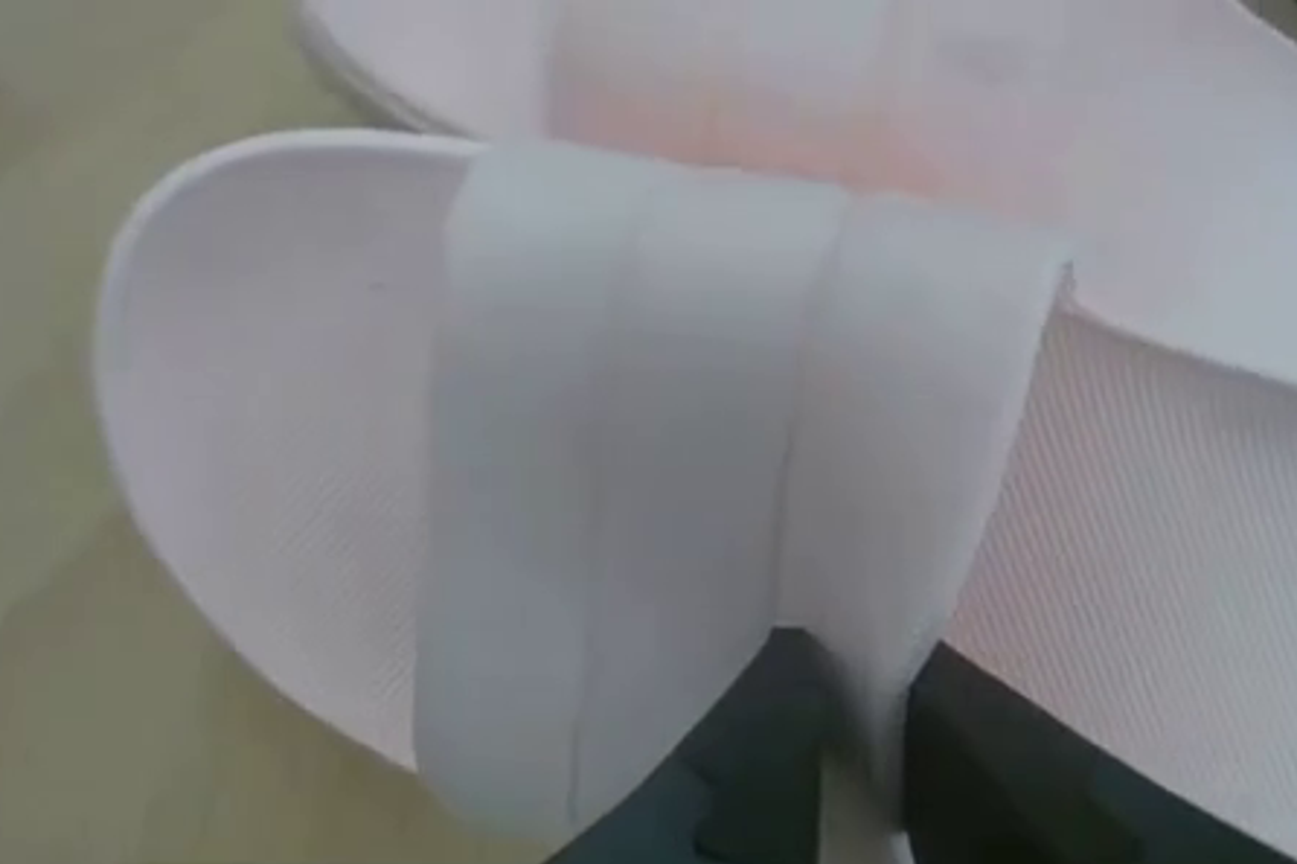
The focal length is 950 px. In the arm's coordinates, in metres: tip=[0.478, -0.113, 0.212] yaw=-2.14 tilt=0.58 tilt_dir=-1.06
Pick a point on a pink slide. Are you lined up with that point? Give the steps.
Pink slide: pixel (568, 411)
Spot straight below the gripper: (584, 670)
Error right in the picture ≈ -0.032 m
Error up in the picture ≈ 0.029 m
Picture right, in the arm's axes = (cos(yaw), sin(yaw)) = (cos(-2.14), sin(-2.14)) = (-0.539, -0.842)
Picture up, in the arm's axes = (-sin(yaw), cos(yaw)) = (0.842, -0.539)
Move = error right × picture right + error up × picture up = -0.032 × (-0.539, -0.842) + 0.029 × (0.842, -0.539) = (0.042, 0.011) m
Target = tip + move = (0.478, -0.113) + (0.042, 0.011) = (0.520, -0.102) m
Length of the move = √(0.042² + 0.011²) = 0.043 m
Lined up (within 0.02 m)? 0.043 ≥ 0.02, so no
